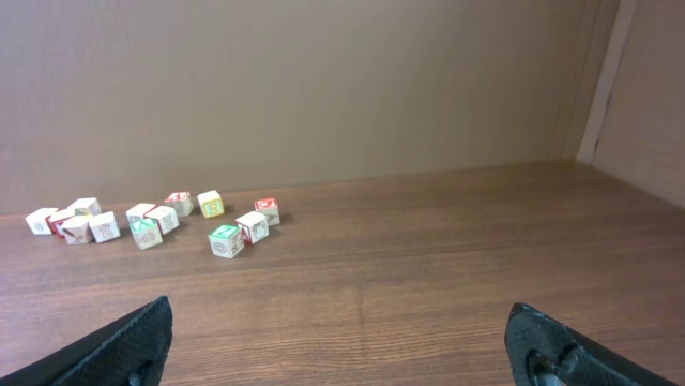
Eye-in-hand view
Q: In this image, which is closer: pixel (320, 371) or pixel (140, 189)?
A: Pixel (320, 371)
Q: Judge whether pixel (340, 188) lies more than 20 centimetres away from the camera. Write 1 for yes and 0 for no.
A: 1
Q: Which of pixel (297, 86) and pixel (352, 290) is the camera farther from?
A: Pixel (297, 86)
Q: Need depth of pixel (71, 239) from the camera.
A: 49 centimetres
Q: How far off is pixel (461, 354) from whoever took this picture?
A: 29 centimetres
